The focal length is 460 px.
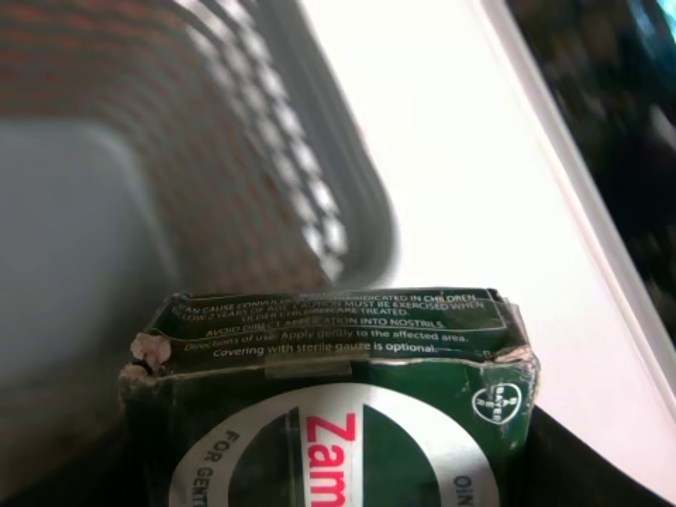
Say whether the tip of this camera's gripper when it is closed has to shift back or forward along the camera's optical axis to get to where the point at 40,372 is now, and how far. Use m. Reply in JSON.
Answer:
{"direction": "forward", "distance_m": 0.269}

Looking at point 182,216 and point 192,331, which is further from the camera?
point 182,216

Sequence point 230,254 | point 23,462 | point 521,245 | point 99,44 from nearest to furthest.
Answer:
point 23,462
point 99,44
point 230,254
point 521,245

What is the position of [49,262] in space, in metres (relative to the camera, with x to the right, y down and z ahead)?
(-0.256, 0.008, 0.396)

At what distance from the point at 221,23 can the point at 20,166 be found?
223 mm

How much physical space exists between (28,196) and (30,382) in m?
0.164

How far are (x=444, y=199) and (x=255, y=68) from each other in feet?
0.949

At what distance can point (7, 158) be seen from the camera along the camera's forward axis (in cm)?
39.5

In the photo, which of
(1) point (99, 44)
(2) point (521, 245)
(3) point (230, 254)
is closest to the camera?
(1) point (99, 44)

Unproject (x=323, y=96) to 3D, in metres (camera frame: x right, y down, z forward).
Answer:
(-0.012, -0.125, 0.364)

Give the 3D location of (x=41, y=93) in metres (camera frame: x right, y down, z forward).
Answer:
(-0.259, -0.140, 0.388)

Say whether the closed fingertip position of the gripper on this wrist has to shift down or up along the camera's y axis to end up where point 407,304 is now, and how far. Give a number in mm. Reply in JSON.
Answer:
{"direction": "up", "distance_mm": 25}

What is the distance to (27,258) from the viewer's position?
38.4 cm

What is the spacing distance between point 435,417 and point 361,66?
0.547 m

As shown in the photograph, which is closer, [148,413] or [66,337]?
[148,413]

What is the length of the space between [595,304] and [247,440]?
2.096 ft

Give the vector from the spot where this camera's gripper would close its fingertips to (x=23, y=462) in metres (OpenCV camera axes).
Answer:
(-0.240, 0.128, 0.247)

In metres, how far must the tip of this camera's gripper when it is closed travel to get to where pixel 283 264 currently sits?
0.324

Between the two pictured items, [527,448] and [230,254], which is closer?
[527,448]

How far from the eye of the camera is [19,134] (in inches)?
16.03

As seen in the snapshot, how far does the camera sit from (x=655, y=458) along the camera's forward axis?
0.588 meters

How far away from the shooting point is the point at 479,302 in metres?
0.081

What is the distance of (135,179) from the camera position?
1.575ft

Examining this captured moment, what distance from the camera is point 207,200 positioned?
44.9cm

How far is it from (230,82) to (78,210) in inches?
7.54

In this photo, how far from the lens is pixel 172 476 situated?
69 mm

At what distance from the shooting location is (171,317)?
0.257 feet
